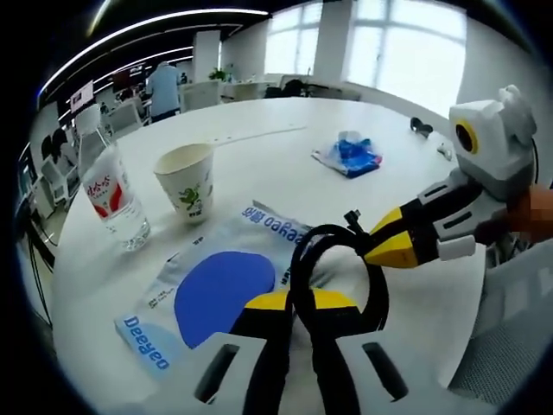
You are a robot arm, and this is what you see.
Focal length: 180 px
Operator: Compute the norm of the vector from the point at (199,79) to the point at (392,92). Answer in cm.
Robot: 509.0 centimetres
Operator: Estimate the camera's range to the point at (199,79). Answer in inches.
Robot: 147.3 inches
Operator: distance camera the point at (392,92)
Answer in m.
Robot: 1.753 metres
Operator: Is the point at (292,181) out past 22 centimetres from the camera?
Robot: yes
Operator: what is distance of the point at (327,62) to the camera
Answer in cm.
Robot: 220.2 centimetres
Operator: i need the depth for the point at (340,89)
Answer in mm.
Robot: 1967 millimetres
